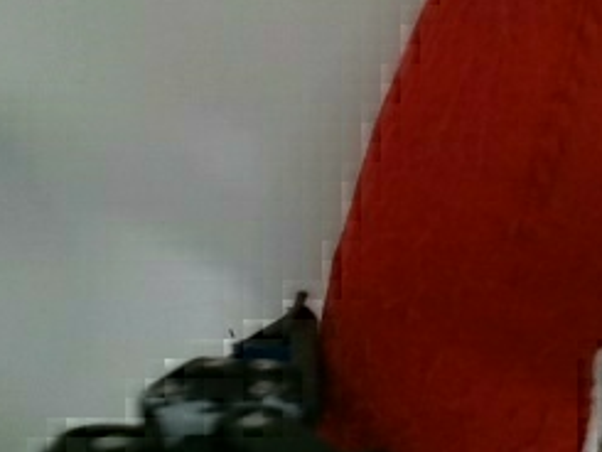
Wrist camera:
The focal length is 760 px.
<question>Work out how far pixel x=237, y=436 is from the camera's viewpoint. [mm]</question>
<answer>I'd estimate 102 millimetres.</answer>
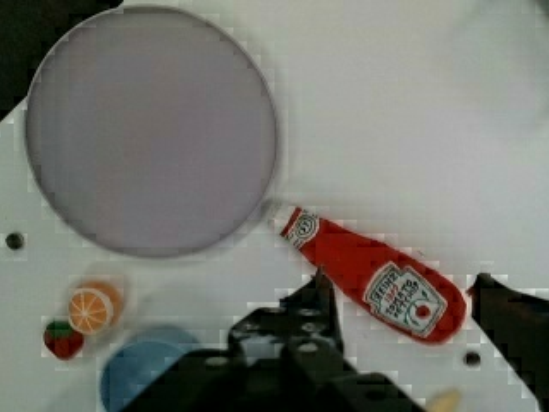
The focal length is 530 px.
<question>Work out how far pixel x=170, y=86 is from the camera's viewpoint. [mm]</question>
<answer>I'd estimate 513 millimetres.</answer>
